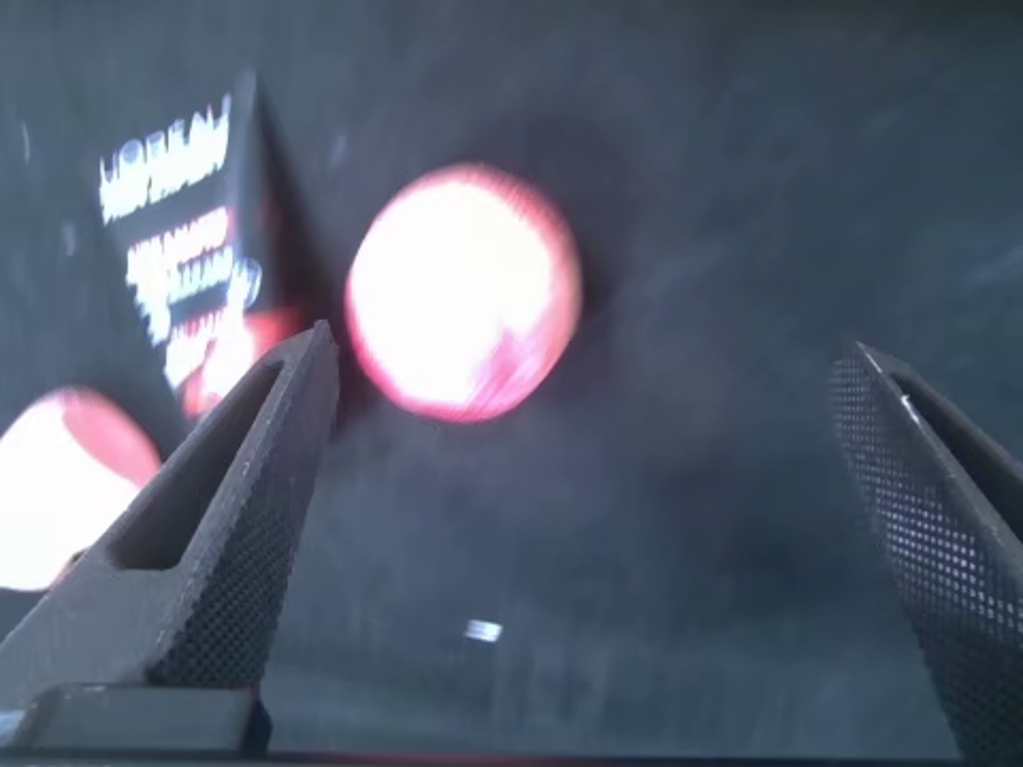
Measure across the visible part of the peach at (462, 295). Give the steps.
Real span ~ 6.5 cm
Edges: (361, 244), (566, 347)
Span in pixels = sqrt((566 - 361)**2 + (347 - 244)**2) = 229 px
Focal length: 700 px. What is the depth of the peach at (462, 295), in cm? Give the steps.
Depth = focal length * real span / span in pixels = 700 * 6.5 / 229 = 19.9 cm
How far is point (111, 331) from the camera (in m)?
0.275
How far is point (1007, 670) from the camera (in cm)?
7.8
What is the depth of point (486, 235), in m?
0.185
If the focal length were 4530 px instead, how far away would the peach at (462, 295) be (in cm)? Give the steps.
Depth = focal length * real span / span in pixels = 4530 * 6.5 / 229 = 128.6 cm
